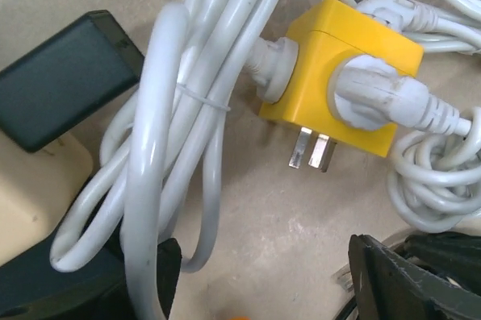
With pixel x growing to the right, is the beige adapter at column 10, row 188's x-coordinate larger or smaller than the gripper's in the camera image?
smaller
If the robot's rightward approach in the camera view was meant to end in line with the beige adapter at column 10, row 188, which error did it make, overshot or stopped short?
overshot
